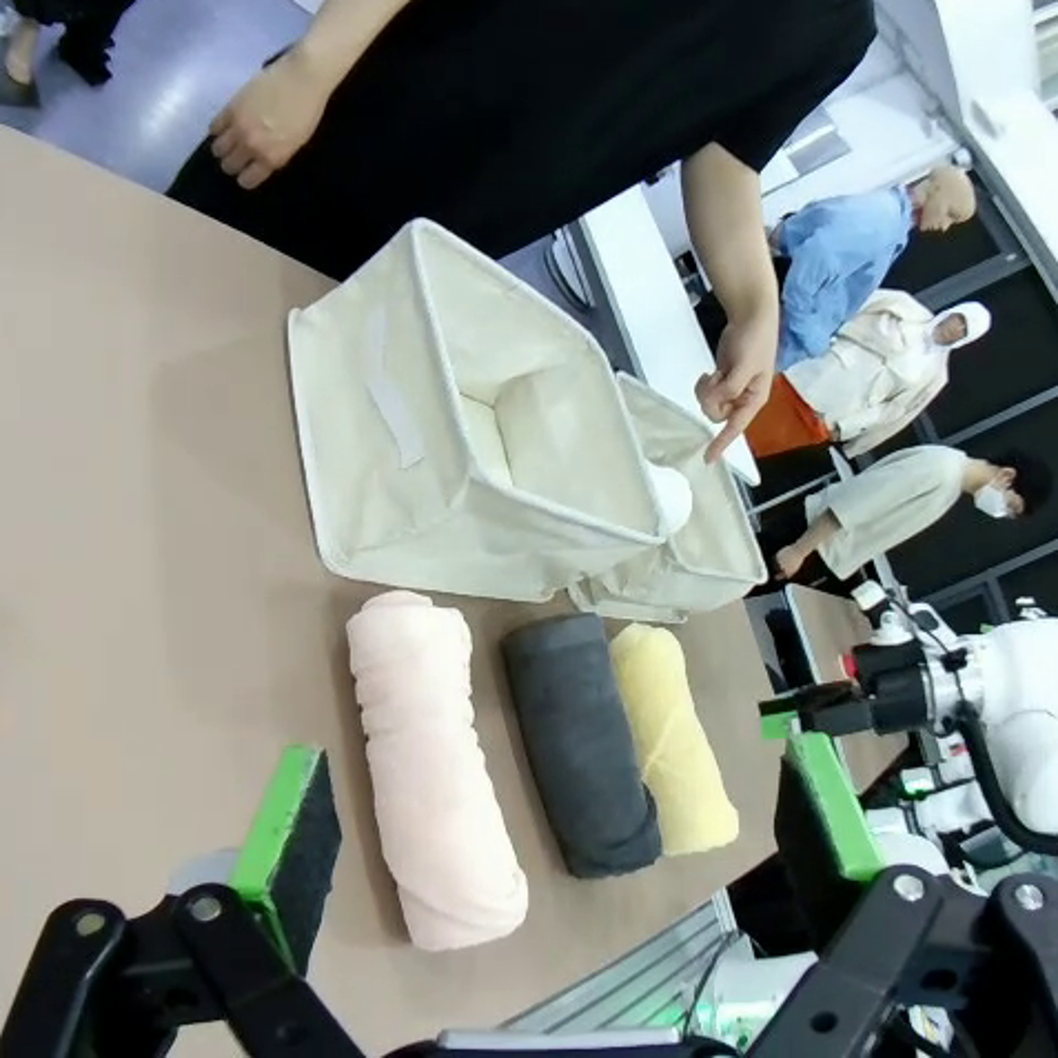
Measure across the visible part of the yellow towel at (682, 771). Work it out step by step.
Real span ≈ 21.8 cm
Endpoints: (639, 627), (706, 850)
Span in pixels = √((706 - 639)² + (850 - 627)²) = 233 px
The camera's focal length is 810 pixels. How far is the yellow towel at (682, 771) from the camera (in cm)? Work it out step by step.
Distance from the camera = focal length · real span / span in pixels = 810 · 21.8 / 233 = 75.8 cm
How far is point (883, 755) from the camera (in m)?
2.339
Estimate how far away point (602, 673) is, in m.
0.614
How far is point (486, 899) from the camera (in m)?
0.411
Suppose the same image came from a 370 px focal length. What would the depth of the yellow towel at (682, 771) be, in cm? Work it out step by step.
Distance from the camera = focal length · real span / span in pixels = 370 · 21.8 / 233 = 34.6 cm
